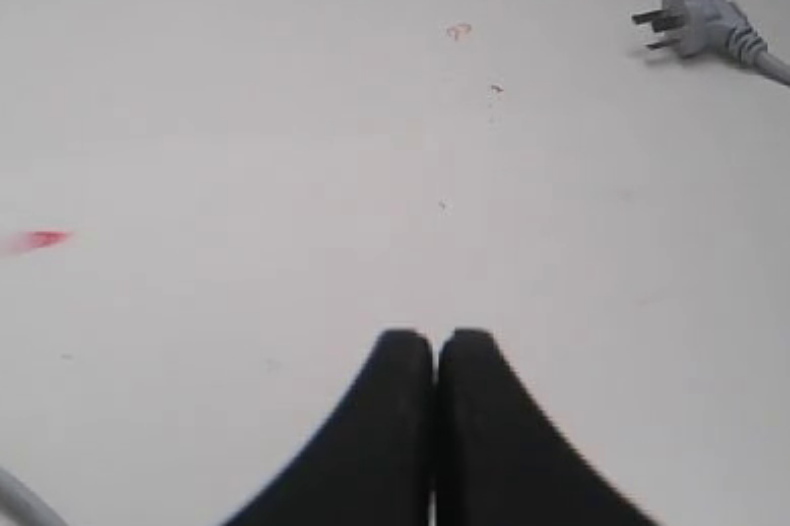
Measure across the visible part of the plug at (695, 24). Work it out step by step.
Actual size ≈ 5.9 cm
Opposite edges: (648, 12), (764, 43)
Size in pixels = √((764 - 648)² + (43 - 12)²) = 120 px
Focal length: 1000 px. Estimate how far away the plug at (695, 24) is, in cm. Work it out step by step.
Depth = focal length · actual size / size in pixels = 1000 · 5.9 / 120 = 49.2 cm
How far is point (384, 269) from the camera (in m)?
0.400
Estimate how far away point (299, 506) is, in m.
0.077
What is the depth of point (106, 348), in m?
0.376
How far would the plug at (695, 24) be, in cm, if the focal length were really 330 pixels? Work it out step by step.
Depth = focal length · actual size / size in pixels = 330 · 5.9 / 120 = 16.2 cm
